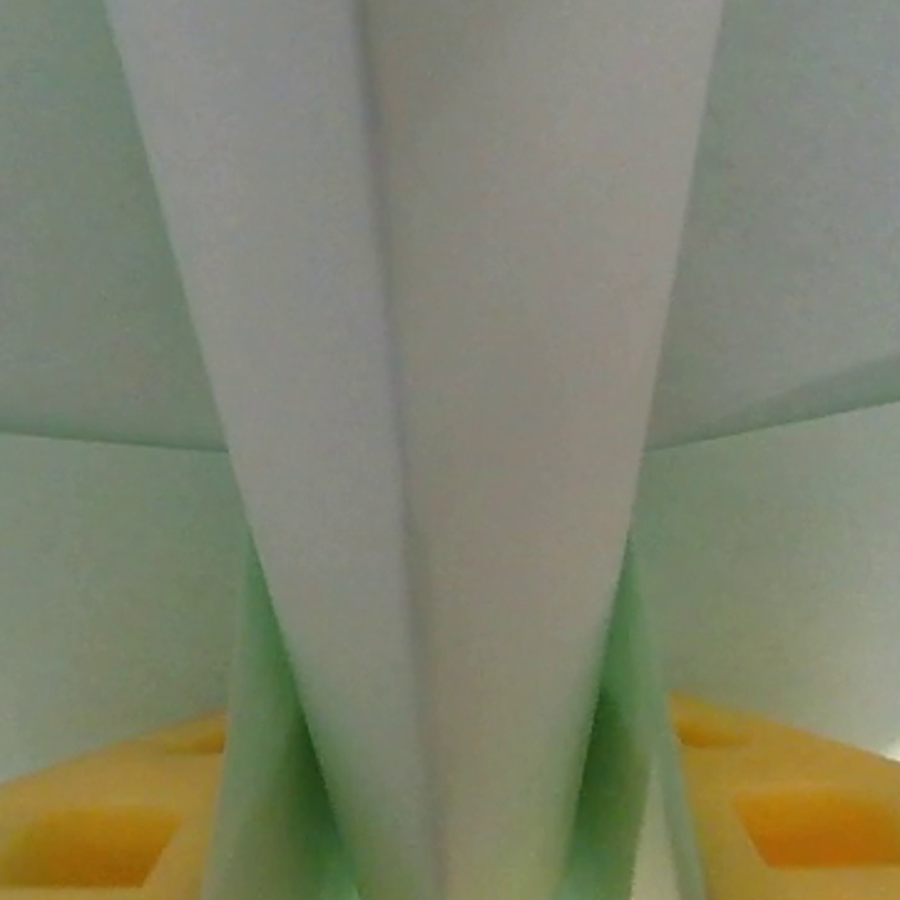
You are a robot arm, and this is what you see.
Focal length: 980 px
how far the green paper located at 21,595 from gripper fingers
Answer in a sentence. Right now, the green paper located at 21,595 is 1.7 in from the gripper tips.
